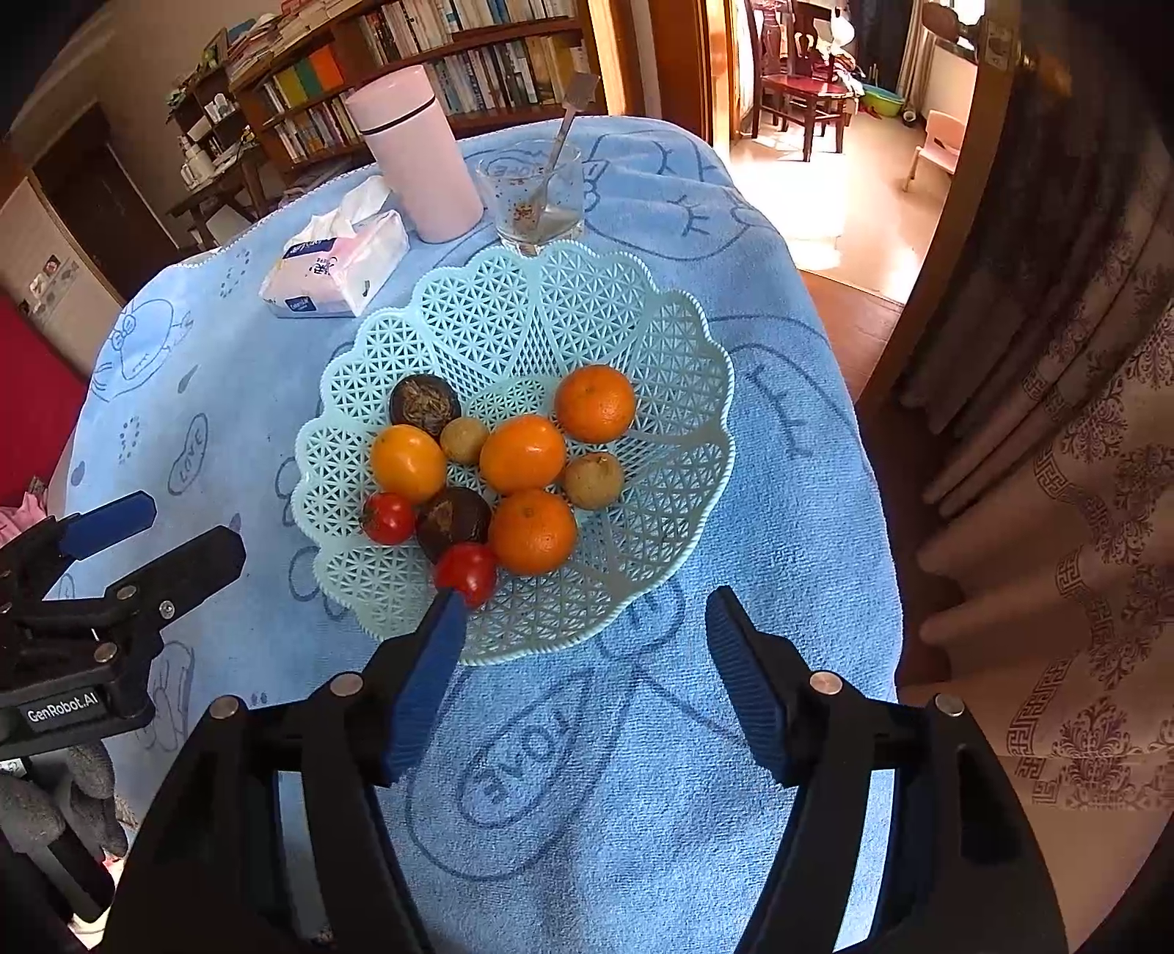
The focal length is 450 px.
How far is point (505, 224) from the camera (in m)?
0.286
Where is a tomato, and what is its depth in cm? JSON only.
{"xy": [465, 569], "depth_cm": 17.9}
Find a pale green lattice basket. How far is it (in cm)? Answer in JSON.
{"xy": [529, 309], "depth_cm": 24.8}
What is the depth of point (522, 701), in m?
0.188
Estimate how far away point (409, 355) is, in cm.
24.8
